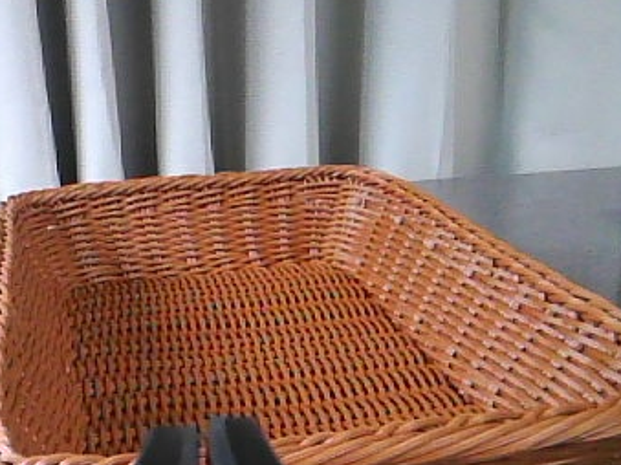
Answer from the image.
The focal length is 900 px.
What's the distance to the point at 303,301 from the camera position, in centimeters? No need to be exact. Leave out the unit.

50

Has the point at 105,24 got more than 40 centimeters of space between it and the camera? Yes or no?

yes

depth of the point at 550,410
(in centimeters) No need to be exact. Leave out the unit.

27

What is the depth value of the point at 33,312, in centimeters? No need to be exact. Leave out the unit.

39

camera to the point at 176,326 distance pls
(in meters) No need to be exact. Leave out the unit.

0.47

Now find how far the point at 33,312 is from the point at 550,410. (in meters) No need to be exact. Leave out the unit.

0.23

